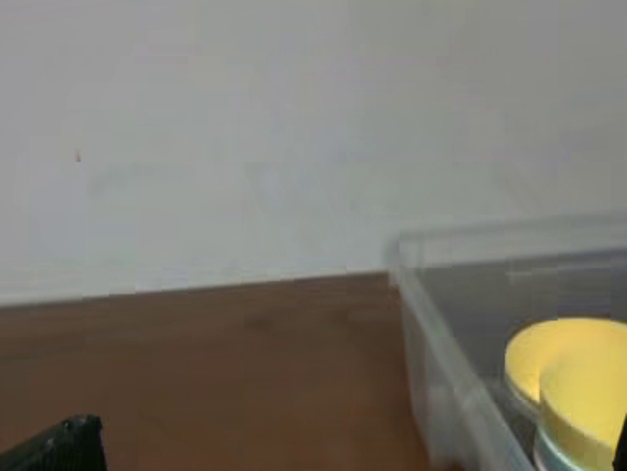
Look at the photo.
Which way is the yellow bowl at (608,380) from the gripper, left or right? Use a full sentence.
Answer:
To bring the tool in line with the yellow bowl at (608,380), nudge it right.
How much further along its pointing direction must the tool tip go to reach the level of the yellow bowl at (608,380)? Use a full sentence.
Answer:
The yellow bowl at (608,380) lies ahead of the gripper tips, along the gripper axis, by 4.7 inches.
